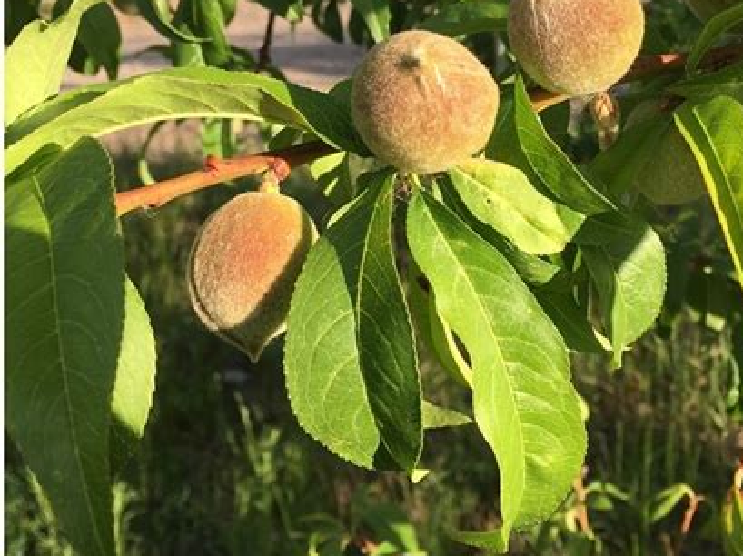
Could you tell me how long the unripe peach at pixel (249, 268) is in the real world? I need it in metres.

0.041

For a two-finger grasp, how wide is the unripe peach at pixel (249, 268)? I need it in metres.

0.029

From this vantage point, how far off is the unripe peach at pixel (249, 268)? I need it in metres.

0.452

